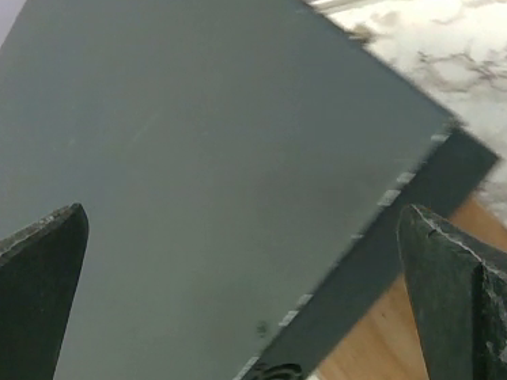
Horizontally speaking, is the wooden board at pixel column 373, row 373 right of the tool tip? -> yes
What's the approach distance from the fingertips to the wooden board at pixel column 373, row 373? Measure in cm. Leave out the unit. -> 6.7
